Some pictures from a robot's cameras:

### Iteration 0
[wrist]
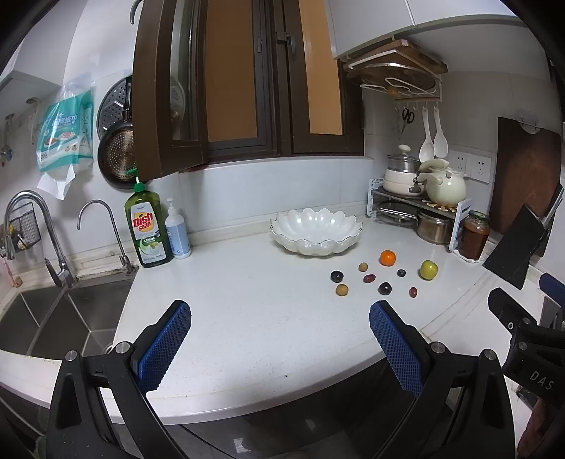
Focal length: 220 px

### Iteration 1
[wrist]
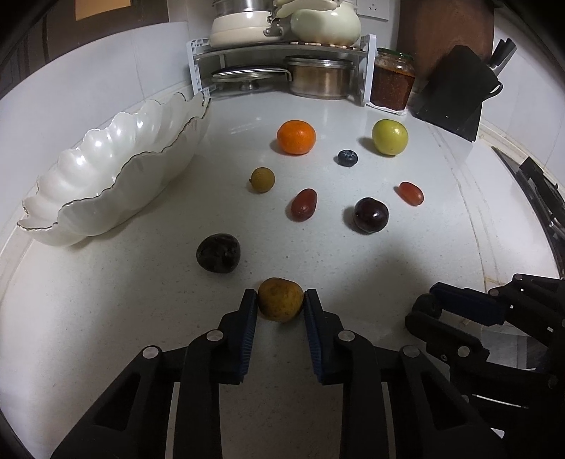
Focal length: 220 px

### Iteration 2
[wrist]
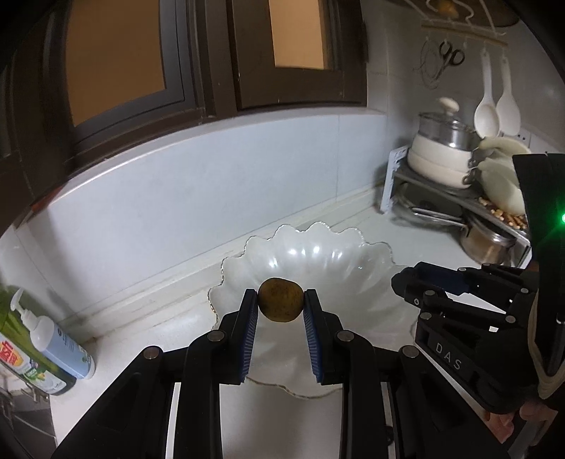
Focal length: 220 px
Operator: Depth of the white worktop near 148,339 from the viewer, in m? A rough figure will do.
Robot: I'd estimate 0.28 m.
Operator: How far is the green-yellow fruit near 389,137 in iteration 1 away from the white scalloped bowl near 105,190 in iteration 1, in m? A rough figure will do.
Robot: Straight line: 0.28 m.
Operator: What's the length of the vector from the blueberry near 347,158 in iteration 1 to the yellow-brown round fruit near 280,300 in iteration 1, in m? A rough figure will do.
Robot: Best guess: 0.17 m.
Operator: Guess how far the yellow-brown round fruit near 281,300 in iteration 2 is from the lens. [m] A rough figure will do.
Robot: Close to 0.11 m.
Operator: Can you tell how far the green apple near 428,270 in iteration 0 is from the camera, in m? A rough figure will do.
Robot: Around 0.43 m.
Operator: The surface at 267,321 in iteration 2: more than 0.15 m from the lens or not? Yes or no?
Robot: yes
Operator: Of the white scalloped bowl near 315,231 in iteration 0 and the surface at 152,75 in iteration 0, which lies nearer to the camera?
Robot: Looks like the surface at 152,75 in iteration 0.
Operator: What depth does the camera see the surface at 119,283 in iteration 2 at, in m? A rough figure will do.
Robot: I'd estimate 0.28 m.
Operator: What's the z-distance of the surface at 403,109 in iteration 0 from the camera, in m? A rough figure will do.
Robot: It's about 0.64 m away.
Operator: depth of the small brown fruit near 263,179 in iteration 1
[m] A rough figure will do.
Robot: The small brown fruit near 263,179 in iteration 1 sits about 0.18 m away.
